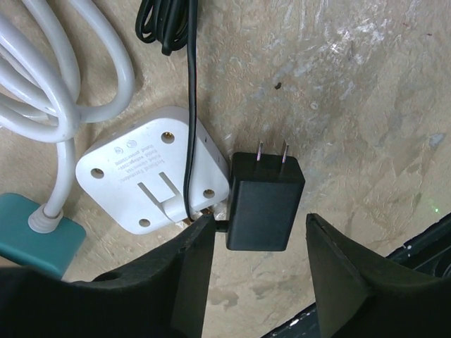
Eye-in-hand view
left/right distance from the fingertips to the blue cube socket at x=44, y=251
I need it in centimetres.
11.1 cm to the left, roughly.
